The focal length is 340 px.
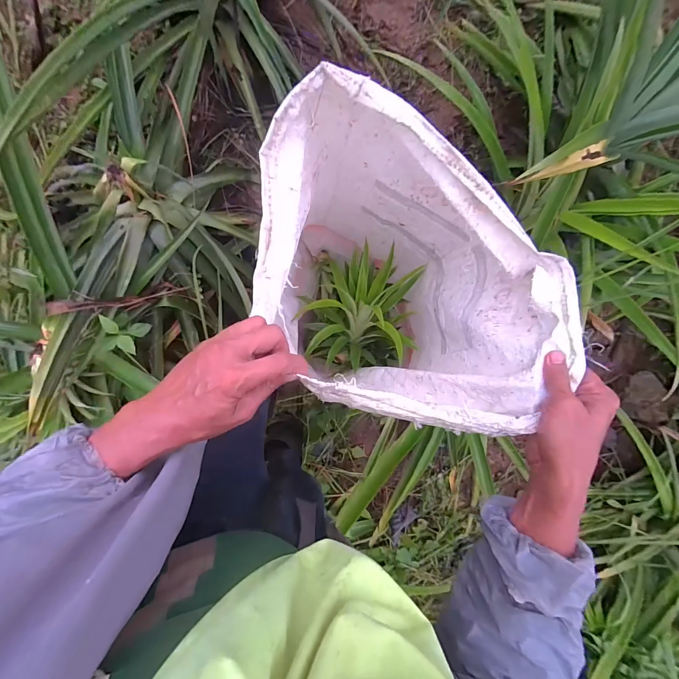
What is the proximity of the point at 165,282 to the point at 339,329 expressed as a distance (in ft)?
1.671

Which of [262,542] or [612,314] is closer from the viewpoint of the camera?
[262,542]

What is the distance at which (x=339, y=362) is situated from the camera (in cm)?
85.1

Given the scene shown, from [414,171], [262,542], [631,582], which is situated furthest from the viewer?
[631,582]

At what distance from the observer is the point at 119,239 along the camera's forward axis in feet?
2.696

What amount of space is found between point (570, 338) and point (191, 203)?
922 millimetres

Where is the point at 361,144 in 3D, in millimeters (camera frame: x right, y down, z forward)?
(32, -284, 502)

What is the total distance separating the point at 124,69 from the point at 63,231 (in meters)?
0.435

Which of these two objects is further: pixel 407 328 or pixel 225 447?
pixel 407 328

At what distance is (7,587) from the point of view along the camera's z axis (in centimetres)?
16.6

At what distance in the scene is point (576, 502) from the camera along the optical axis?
1.060 ft

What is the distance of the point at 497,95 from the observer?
1.051 meters

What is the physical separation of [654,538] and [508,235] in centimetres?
152.8

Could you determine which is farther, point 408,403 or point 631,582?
point 631,582

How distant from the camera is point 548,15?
0.804 m

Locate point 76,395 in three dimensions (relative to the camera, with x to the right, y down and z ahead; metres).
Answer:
(-0.680, 0.146, 0.889)

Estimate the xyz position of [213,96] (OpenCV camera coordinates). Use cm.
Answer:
(-37.2, -71.6, 101.4)

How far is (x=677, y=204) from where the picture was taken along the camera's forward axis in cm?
61.2

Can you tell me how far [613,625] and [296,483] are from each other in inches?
51.31

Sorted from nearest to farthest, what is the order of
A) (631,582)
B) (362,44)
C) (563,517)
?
(563,517) < (362,44) < (631,582)

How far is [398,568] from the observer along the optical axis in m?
1.440

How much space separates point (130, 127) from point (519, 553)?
41.87 inches

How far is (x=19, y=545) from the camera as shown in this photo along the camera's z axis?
190mm
